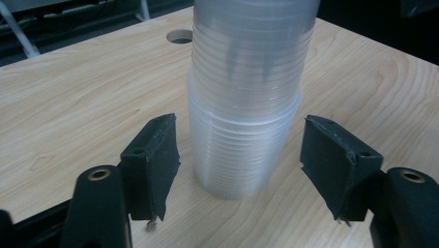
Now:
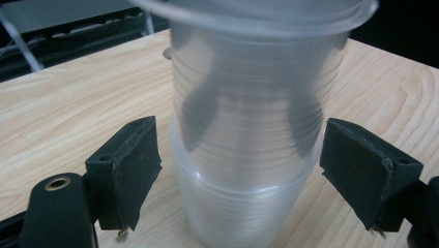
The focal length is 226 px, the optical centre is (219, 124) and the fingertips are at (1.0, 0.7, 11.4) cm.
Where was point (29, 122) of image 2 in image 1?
[51, 97]
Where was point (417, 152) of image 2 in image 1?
[385, 125]
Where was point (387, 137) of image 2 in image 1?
[361, 114]
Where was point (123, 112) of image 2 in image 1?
[135, 88]
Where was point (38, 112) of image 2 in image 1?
[58, 88]
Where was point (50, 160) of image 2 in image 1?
[75, 129]
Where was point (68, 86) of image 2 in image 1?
[82, 65]
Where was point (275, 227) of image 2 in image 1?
[267, 174]
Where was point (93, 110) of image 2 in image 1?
[108, 87]
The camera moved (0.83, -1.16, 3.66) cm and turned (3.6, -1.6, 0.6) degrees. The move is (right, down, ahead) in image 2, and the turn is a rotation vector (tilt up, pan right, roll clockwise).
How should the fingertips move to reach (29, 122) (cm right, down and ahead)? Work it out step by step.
Match in image 1: (51, 97)
Lens distortion: small
Without the rotation = (51, 97) rotated by (-3.6, 1.6, -0.6) degrees = (61, 113)
Shift in x = 61 - 29 = 32 px
Pixels from centre = 61 - 219 = -158 px
Depth = (focal length * move right - pixels from centre * move ahead) / shift = (226 * 0.83 - (-158) * 3.66) / 32 = (187.58 - (-578.28)) / 32 = 765.86 / 32 = 23.9 cm
Right of the camera: about -20.4 cm
Down from the camera: about -0.2 cm
Offset = (right, down, depth) - fingertips = (-20.4, -0.2, 23.9) - (1.0, 0.7, 11.4) = (-21.4, -0.9, 12.5) cm
Is that point where the fingertips would close? no
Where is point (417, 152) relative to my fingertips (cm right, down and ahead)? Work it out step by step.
Match in image 1: (385, 125)
Lens distortion: small
Without the rotation = (385, 125) rotated by (-3.6, 1.6, -0.6) degrees = (395, 138)
Shift in x = 395 - 417 = -22 px
Pixels from centre = 395 - 219 = 176 px
Depth = (focal length * move right - pixels from centre * move ahead) / shift = (226 * 0.83 - 176 * 3.66) / (-22) = (187.58 - 644.16) / (-22) = -456.58 / (-22) = 20.8 cm
Right of the camera: about 18.5 cm
Down from the camera: about 2.6 cm
Offset = (right, down, depth) - fingertips = (18.5, 2.6, 20.8) - (1.0, 0.7, 11.4) = (17.5, 1.9, 9.4) cm
Is that point where the fingertips would close? no
